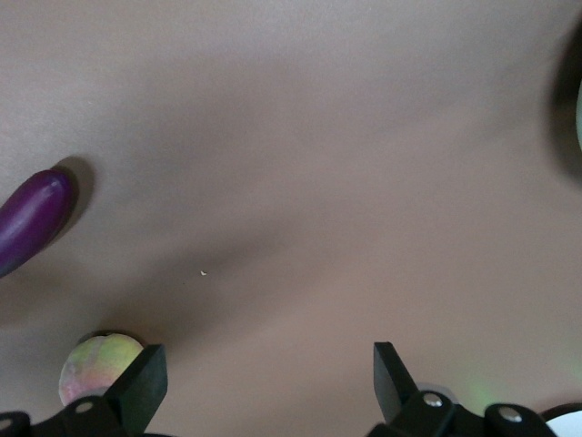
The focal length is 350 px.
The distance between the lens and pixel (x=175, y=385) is 40.8 centimeters.
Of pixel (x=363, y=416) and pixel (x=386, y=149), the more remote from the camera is pixel (x=363, y=416).
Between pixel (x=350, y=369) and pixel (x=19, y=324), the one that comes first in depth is pixel (x=19, y=324).
